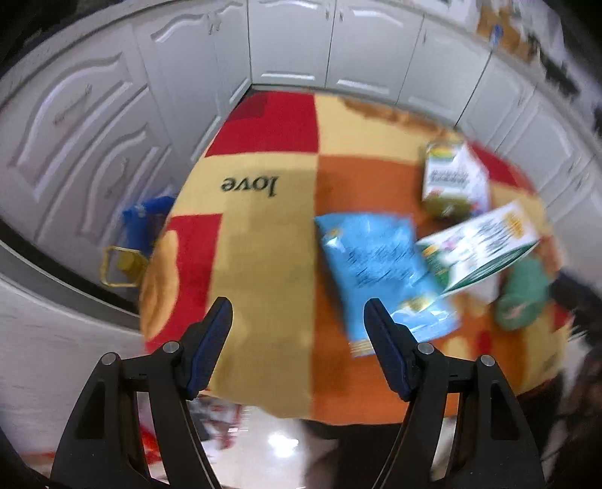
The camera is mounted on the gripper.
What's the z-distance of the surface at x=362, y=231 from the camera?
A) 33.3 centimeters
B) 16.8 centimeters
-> B
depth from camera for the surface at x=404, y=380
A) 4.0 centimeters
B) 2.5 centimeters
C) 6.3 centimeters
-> C
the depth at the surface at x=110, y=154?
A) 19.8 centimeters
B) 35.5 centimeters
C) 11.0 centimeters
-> B
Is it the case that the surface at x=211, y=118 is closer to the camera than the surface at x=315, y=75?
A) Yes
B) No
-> A
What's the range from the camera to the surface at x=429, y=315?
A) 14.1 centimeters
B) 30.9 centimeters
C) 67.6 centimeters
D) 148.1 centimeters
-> A
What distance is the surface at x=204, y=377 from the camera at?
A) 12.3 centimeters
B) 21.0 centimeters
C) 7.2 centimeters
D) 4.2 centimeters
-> C
